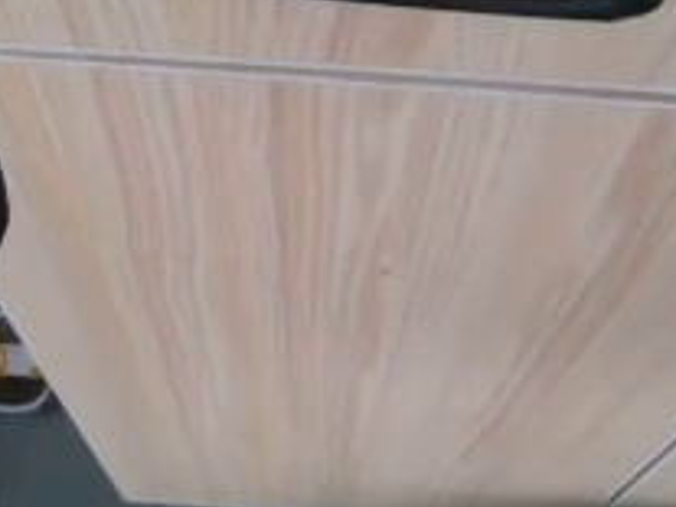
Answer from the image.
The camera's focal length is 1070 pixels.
How far into the scene is point (674, 417), counting from the camera? (Unit: inches) Just the number.
28.4
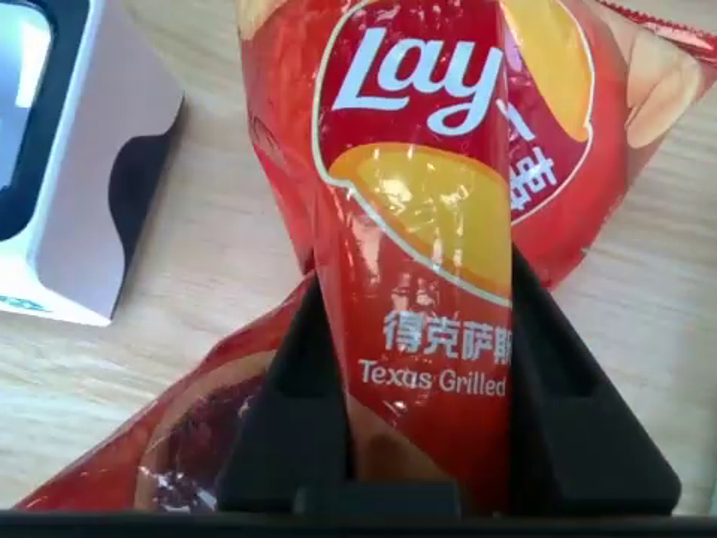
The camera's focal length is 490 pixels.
How far into the scene is point (96, 212), counting from the camera? (Unit: inches) Just the number.
7.1
